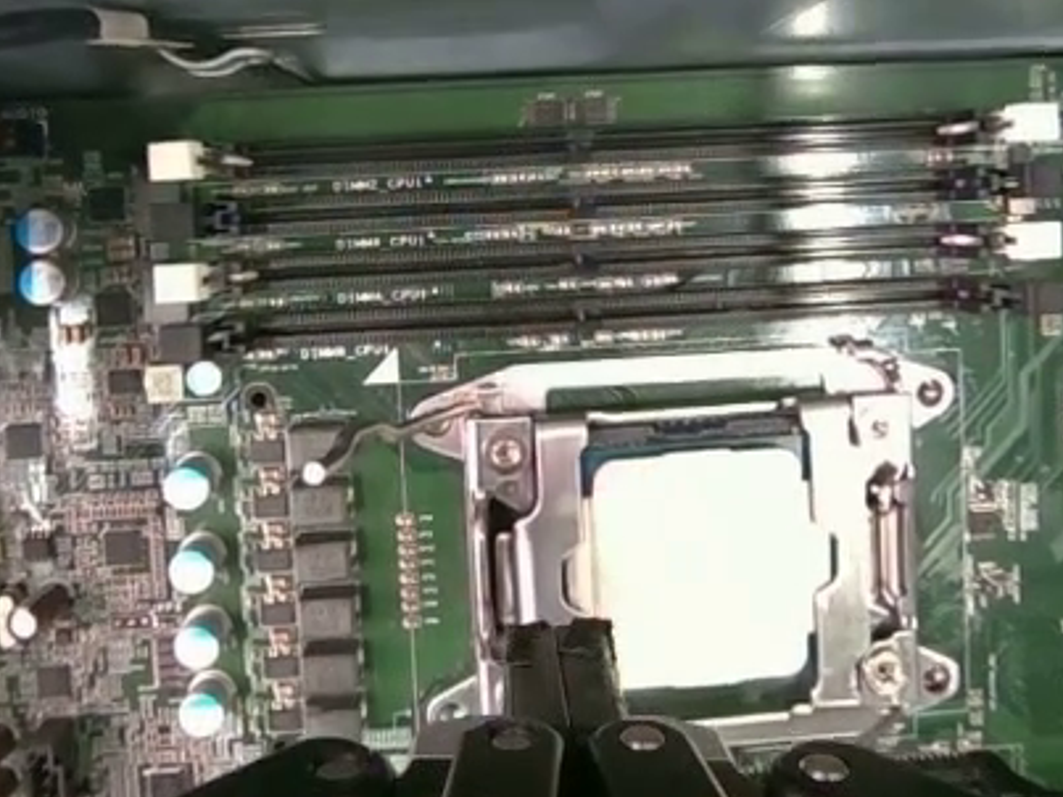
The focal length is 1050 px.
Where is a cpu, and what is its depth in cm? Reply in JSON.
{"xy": [700, 566], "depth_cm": 19.3}
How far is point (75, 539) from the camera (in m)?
0.19
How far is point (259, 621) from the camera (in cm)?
19.6
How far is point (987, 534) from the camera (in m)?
0.20
